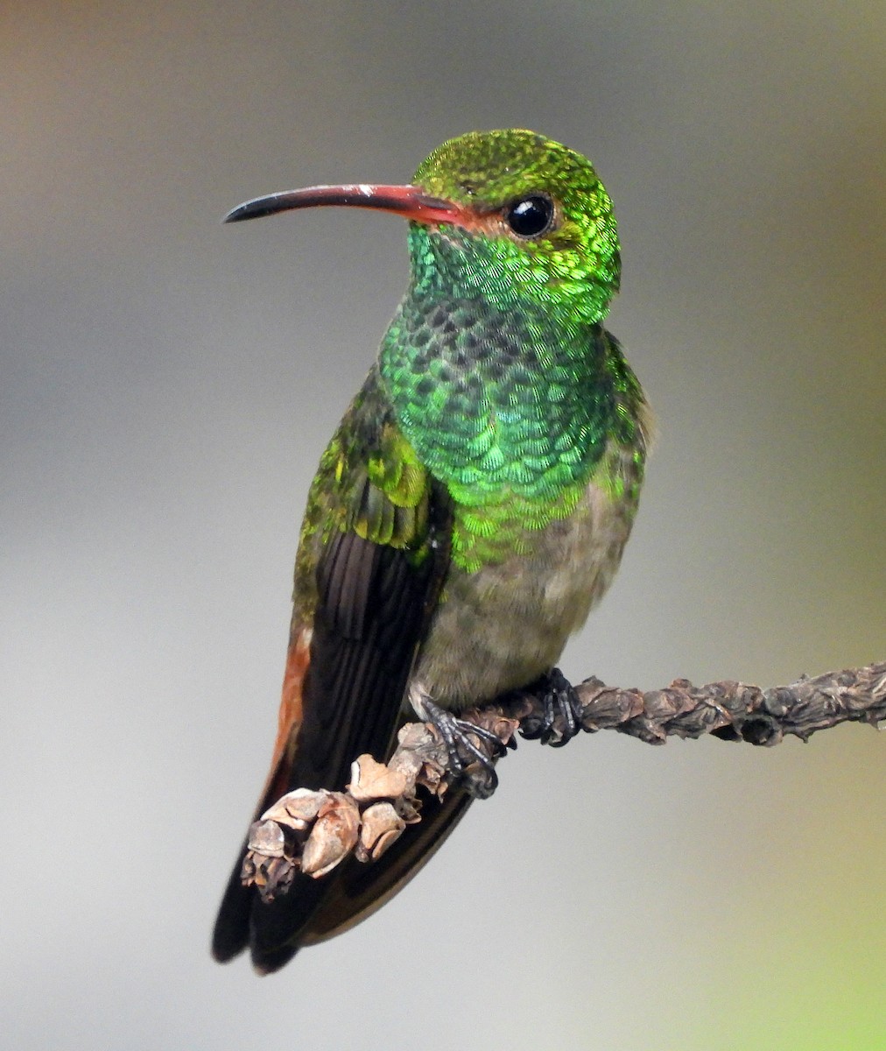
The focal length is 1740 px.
Which has the larger distance to the camera, the surface at <503, 79> or the hummingbird near <452, 501>?
the surface at <503, 79>
Along the viewing direction, how far away is the surface at <777, 718>?
14.0 cm
What's the z-distance of the surface at <355, 729> from the camera?
15.1 cm
Estimate the distance between the camera and the surface at <547, 104>.
18.2 cm
Quick check: how far is the hummingbird near <452, 501> from the surface at <547, 104>?
5.8 cm
